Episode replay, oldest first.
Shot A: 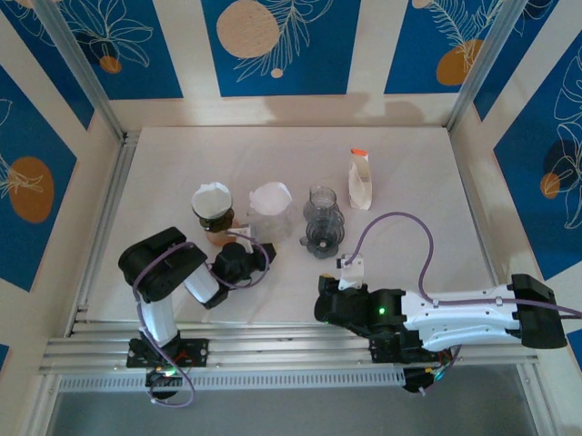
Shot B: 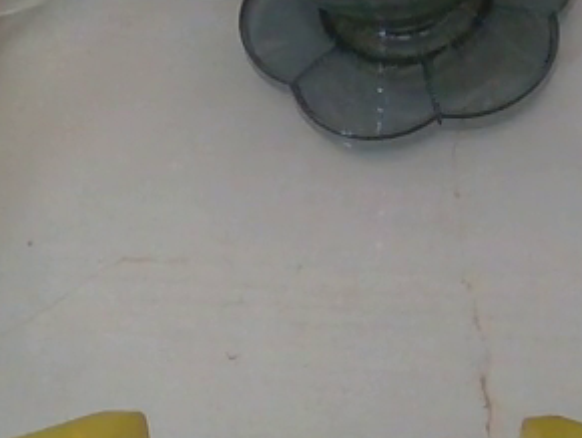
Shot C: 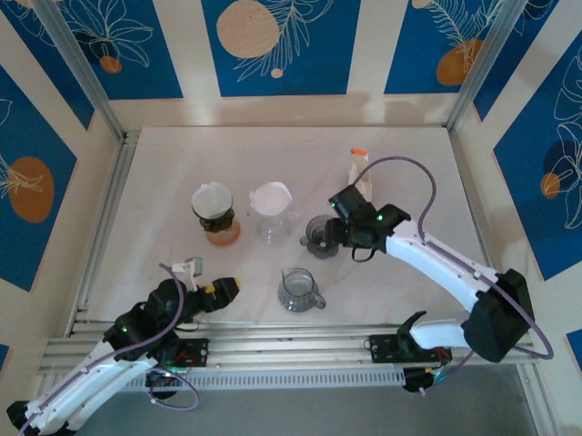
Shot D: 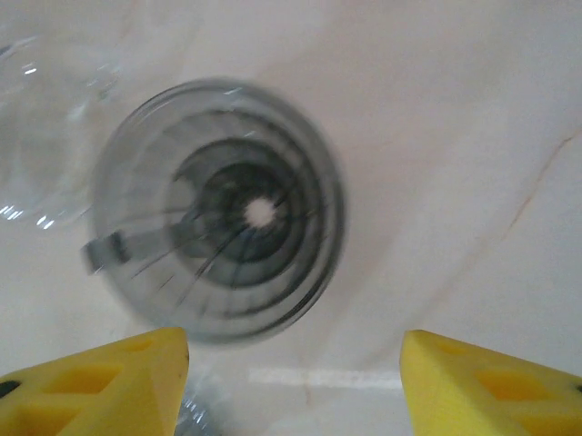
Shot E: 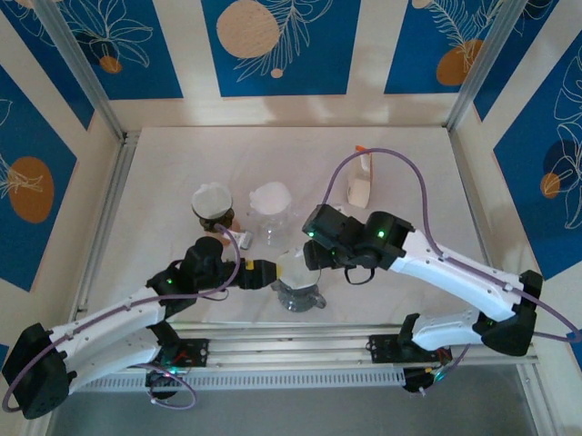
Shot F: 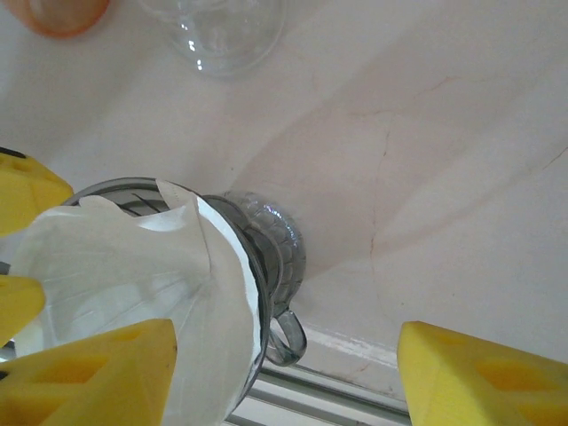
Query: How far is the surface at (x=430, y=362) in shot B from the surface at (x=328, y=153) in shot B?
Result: About 0.065m.
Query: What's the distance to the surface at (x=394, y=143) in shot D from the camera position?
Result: About 0.207m.
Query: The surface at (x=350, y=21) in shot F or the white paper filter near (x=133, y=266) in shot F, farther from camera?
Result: The surface at (x=350, y=21) in shot F.
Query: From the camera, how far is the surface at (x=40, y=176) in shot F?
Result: About 0.193m.
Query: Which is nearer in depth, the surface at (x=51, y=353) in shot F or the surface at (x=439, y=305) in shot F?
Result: The surface at (x=51, y=353) in shot F.
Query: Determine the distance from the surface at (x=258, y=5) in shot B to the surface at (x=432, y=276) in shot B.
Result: About 0.097m.
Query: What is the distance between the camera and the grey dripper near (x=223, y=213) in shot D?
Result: About 0.207m.
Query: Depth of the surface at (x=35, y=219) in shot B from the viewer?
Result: About 0.237m.
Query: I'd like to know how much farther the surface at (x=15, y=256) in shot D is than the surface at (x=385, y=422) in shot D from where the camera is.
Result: About 0.039m.
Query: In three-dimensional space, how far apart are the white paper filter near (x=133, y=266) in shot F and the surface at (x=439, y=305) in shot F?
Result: About 0.244m.
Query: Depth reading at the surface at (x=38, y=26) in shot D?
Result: About 0.243m.
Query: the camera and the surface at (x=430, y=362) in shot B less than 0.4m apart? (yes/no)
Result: Yes.
